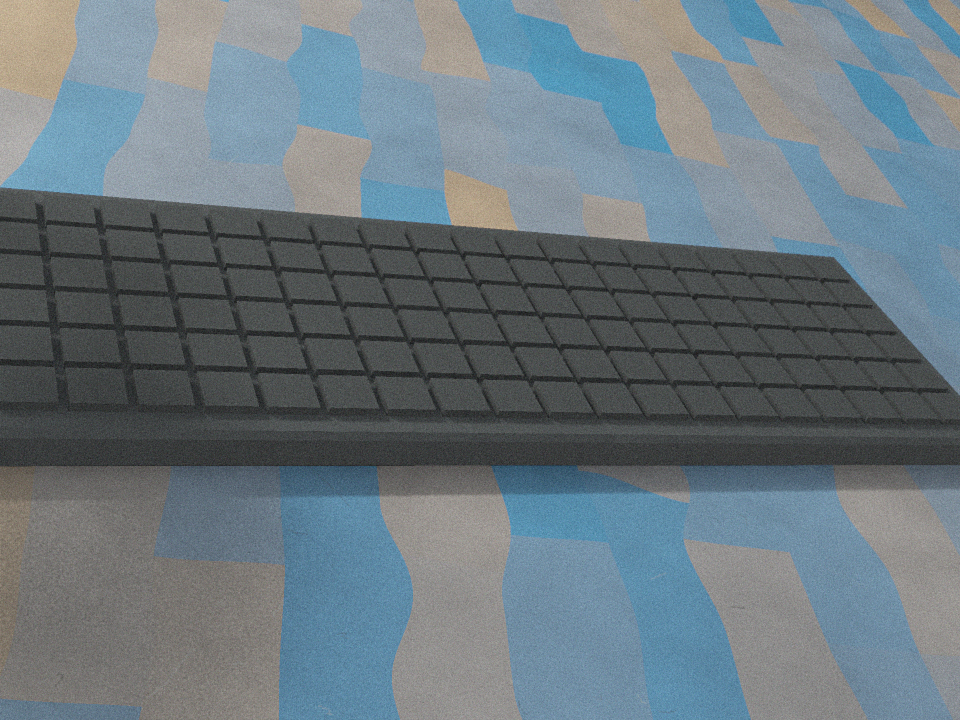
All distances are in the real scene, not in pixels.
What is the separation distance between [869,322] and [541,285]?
0.150 metres

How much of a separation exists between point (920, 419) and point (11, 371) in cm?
32.6

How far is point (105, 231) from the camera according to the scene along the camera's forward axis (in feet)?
1.443

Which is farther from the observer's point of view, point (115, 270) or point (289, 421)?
point (115, 270)

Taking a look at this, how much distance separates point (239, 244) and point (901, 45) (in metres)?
0.679

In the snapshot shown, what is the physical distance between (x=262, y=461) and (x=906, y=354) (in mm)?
282

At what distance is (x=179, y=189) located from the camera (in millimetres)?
503

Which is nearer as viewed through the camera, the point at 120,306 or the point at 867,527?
the point at 120,306

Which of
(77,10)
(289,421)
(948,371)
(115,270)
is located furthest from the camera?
(77,10)

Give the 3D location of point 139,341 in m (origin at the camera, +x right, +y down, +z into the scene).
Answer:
(-0.103, -0.006, 0.392)

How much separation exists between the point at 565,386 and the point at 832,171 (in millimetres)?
345

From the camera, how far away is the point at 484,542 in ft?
1.280

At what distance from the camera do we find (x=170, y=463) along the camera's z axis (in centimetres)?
37.4

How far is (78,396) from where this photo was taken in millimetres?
364

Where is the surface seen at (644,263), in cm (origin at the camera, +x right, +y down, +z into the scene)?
(6.7, -3.9, 52.8)

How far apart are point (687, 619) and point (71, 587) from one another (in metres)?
0.178

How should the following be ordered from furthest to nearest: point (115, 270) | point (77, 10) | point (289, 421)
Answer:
point (77, 10), point (115, 270), point (289, 421)

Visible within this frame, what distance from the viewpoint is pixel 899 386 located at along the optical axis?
0.507 meters

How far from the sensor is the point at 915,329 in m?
0.590

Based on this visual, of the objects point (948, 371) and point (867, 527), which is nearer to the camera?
point (867, 527)

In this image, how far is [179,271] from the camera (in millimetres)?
428

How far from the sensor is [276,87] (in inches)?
23.66

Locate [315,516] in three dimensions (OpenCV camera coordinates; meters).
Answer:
(-0.048, 0.046, 0.378)
